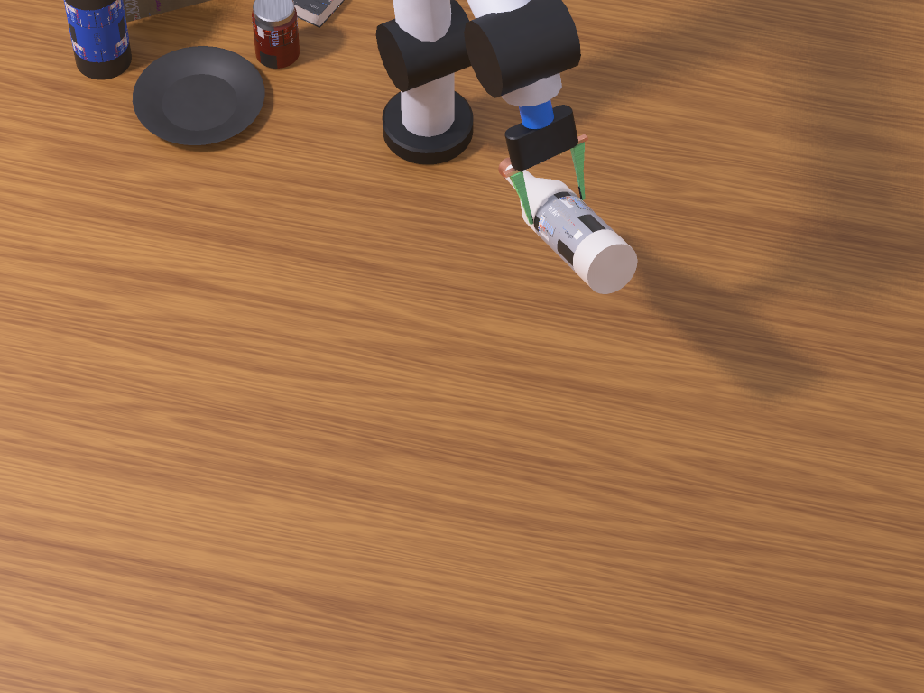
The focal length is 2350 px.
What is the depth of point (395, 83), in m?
3.46
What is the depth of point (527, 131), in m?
3.10
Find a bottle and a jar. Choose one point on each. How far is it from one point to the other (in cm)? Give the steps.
Bottle: at (577, 234), depth: about 312.1 cm
Jar: at (275, 32), depth: about 360.4 cm
Gap across the image: about 55.1 cm
Depth gap = 360.4 - 312.1 = 48.3 cm
Total distance = sqrt(gap across the image^2 + depth gap^2) = sqrt(55.1^2 + 48.3^2) = 73.3 cm
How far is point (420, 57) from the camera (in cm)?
339.0
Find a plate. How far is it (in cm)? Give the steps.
Location: (198, 96)
Edges: (133, 95), (263, 95)
Apparent size = 263 - 133 = 130 px
Real size: about 20.2 cm
Distance from the camera = focal length * real size / apparent size = 2350 * 20.2 / 130 = 365.2 cm
